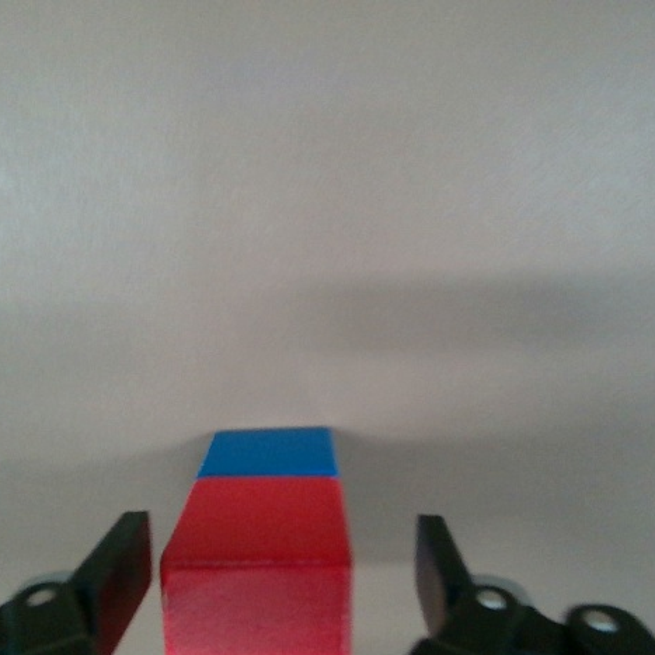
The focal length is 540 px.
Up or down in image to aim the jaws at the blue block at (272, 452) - up
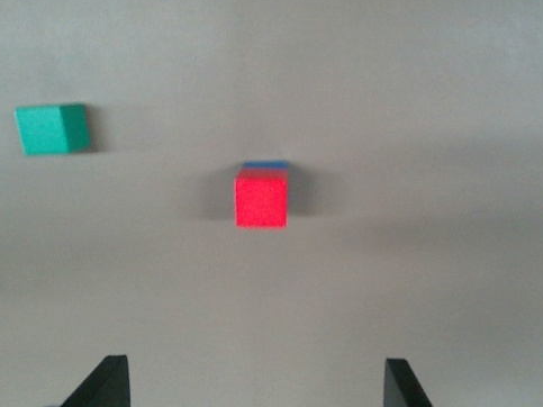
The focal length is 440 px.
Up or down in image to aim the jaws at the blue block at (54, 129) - up
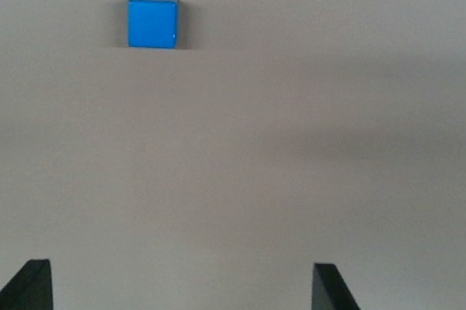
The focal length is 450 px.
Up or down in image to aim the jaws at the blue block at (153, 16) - up
